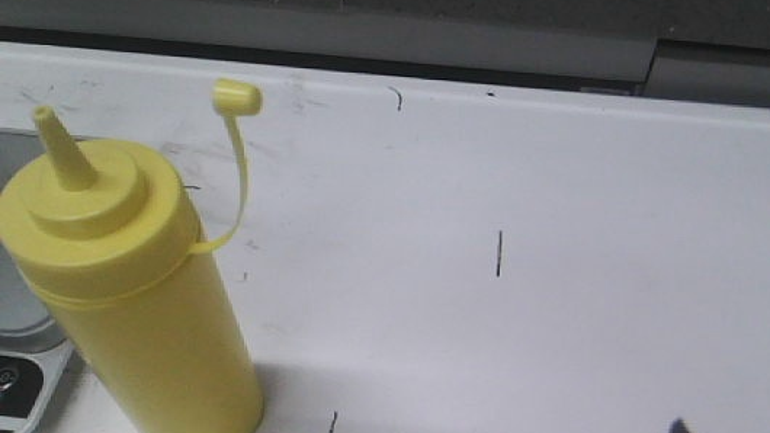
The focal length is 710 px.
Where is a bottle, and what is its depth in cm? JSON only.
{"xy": [102, 233], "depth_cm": 23.1}
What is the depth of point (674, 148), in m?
0.507
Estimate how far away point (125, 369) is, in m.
0.278
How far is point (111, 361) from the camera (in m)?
0.273
